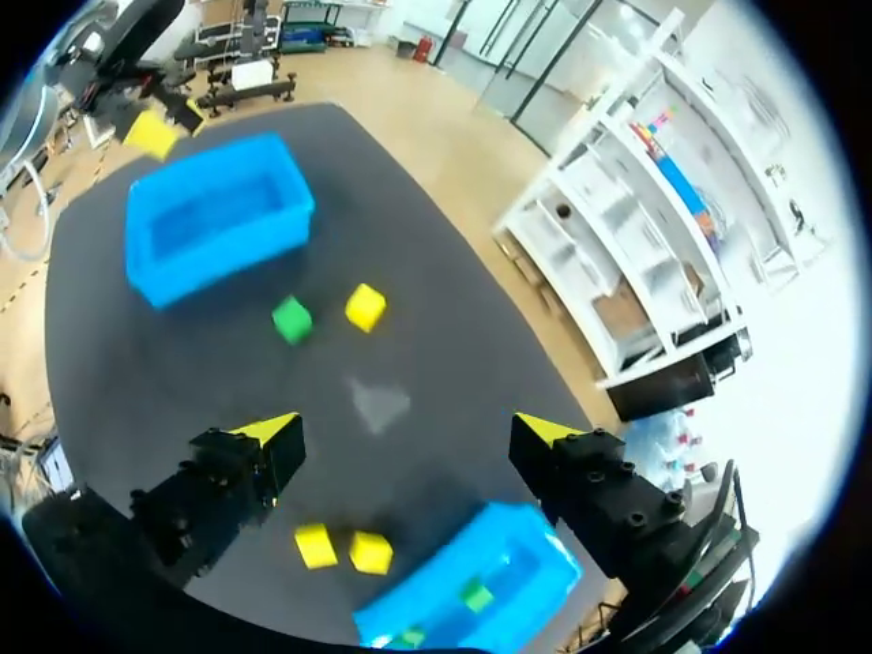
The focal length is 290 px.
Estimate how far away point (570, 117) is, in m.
2.10
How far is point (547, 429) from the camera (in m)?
0.09
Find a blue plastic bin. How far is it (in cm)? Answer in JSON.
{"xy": [228, 207], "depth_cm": 32.0}
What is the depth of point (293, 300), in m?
0.28
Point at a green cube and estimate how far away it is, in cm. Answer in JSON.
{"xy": [292, 319], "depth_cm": 27.4}
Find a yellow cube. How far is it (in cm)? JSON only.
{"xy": [364, 307], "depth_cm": 30.5}
